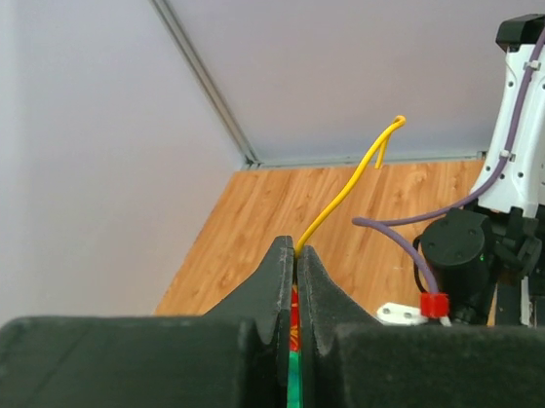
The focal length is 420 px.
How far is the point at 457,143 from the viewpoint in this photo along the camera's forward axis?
0.98m

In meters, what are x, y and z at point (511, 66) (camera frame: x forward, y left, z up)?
(0.428, -0.254, 0.146)

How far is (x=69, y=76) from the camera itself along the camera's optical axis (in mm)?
804

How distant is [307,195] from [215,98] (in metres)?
0.36

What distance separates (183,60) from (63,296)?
61.1 centimetres

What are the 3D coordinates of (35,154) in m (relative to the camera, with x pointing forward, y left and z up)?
(0.752, 0.412, 0.087)

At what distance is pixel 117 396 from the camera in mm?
32

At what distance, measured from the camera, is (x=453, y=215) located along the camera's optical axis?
39.9 centimetres

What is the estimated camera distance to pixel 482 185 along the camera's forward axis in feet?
1.44

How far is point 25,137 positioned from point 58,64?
15.3cm

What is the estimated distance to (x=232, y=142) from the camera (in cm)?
122.8

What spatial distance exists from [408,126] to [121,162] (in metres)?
0.66

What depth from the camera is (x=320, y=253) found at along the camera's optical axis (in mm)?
895

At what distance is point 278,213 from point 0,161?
0.57m

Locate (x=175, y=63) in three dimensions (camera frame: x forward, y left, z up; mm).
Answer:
(1033, 236, 342)

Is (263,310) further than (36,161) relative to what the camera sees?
No

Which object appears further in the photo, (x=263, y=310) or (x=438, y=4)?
(x=438, y=4)

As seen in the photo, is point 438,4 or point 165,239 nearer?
point 438,4

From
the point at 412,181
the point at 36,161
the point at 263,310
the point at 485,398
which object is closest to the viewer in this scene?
the point at 485,398

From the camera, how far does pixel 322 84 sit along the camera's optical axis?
3.261 feet

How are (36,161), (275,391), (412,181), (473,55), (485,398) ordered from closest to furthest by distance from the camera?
(485,398) < (275,391) < (36,161) < (473,55) < (412,181)

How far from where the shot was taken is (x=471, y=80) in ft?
2.78

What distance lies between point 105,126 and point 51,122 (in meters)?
0.12
